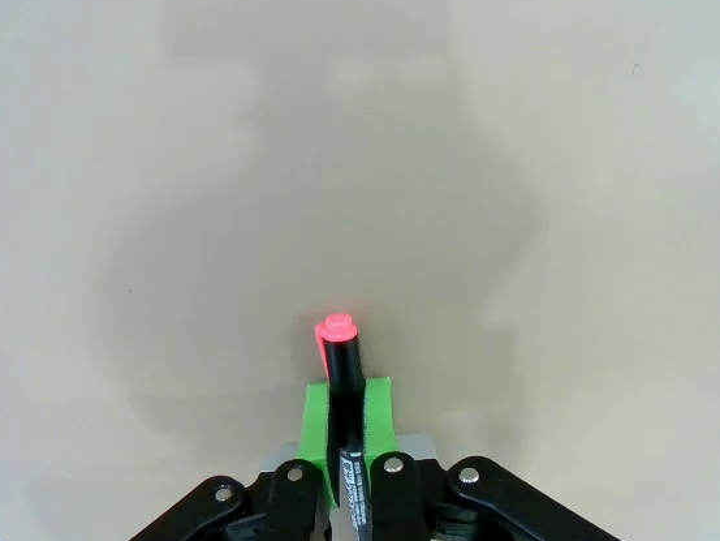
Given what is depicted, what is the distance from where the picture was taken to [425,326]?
15.0 cm

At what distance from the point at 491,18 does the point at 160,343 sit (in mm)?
145

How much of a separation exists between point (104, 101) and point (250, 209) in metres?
0.057

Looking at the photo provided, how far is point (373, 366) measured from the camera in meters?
0.154

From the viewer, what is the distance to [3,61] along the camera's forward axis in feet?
0.368

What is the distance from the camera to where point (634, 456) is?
0.586ft

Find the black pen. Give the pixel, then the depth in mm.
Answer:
(340, 359), 140 mm

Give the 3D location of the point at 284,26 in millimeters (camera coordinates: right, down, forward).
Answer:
(-20, -67, 118)

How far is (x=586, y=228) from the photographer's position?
0.141 m

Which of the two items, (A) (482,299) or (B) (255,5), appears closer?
(B) (255,5)

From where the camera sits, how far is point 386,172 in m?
0.133

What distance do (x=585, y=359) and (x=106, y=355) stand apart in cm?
17.3

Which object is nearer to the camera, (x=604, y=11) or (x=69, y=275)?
(x=604, y=11)

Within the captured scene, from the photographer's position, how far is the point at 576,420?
0.551 feet

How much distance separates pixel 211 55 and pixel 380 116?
0.051 m

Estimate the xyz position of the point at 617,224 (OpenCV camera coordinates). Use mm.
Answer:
(86, -16, 141)

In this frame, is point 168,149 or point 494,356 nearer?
point 168,149

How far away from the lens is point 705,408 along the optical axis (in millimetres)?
173
